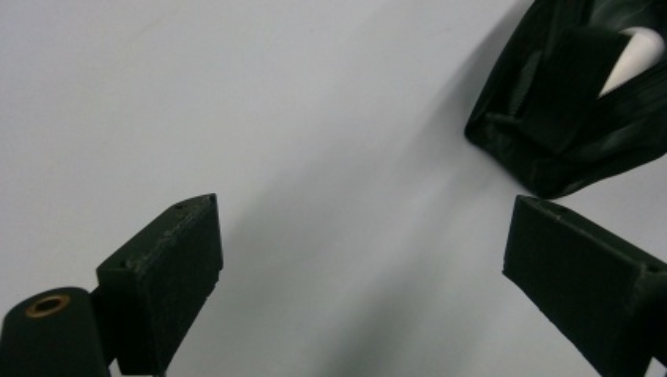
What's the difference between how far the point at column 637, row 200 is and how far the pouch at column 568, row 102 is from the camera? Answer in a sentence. The depth offset of the point at column 637, row 200 relative to the pouch at column 568, row 102 is 0.045 metres.
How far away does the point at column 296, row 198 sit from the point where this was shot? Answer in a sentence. Relative to the camera, the point at column 296, row 198 sits at a depth of 0.179 metres.
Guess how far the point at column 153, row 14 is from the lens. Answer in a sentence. The camera is separated from the point at column 153, row 14 by 0.235 metres.
